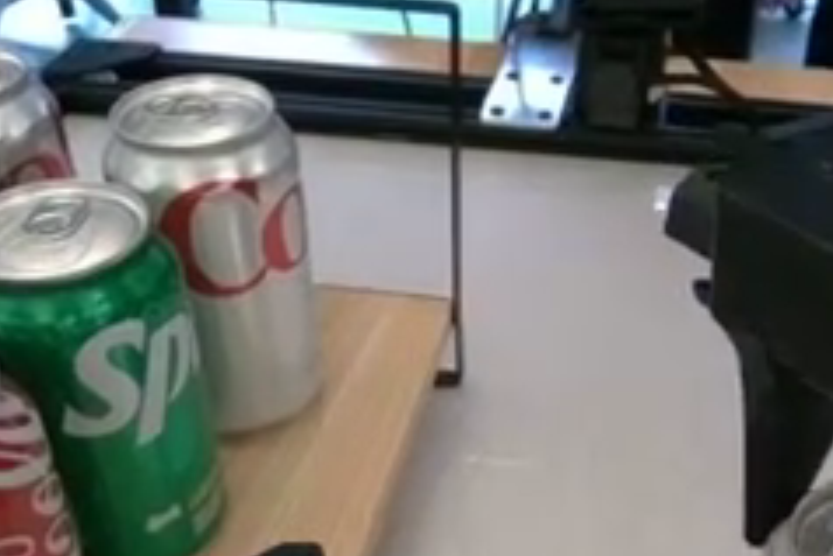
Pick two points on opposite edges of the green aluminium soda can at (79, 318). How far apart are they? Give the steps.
Actual size: about 12.5 cm
Edge pixels: (9, 193), (205, 540)
Size in the image = sqrt((205 - 9)^2 + (540 - 193)^2) = 399 px
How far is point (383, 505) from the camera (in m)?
0.411
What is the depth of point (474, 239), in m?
0.649
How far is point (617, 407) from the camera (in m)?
0.536
